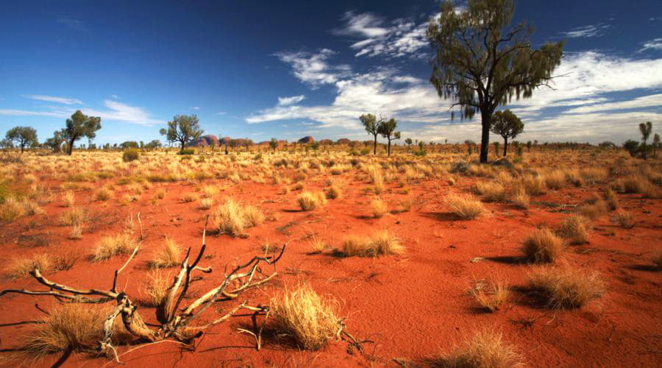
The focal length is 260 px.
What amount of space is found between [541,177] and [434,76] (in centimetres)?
1007

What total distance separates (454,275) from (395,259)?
1028 millimetres

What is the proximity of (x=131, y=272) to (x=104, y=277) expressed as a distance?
0.37 metres

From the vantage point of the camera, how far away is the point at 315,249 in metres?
5.16

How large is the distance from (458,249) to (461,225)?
172 cm

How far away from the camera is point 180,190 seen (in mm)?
12664

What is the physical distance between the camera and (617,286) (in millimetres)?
3312

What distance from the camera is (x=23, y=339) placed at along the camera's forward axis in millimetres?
2740

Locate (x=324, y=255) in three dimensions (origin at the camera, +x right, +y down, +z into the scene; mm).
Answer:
(-119, 1370, 5008)

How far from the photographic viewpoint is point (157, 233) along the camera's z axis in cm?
649

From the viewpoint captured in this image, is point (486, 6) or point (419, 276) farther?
point (486, 6)

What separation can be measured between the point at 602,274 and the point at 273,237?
568 centimetres

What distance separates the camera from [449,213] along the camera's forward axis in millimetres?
7660

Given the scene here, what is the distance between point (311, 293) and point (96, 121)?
5710cm

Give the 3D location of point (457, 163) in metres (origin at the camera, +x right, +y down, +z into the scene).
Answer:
(8.84, -1.42, 18.36)

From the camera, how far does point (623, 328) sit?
2518 mm

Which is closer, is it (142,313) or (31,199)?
(142,313)

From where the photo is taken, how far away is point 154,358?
97.1 inches

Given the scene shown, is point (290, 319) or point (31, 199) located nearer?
point (290, 319)

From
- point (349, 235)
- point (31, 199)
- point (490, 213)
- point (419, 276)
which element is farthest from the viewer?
point (31, 199)

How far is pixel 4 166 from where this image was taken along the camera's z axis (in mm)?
19703

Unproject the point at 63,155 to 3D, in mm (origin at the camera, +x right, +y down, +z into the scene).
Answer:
(-38890, -4119, 38125)

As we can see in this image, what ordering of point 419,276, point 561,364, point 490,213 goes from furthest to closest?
point 490,213
point 419,276
point 561,364
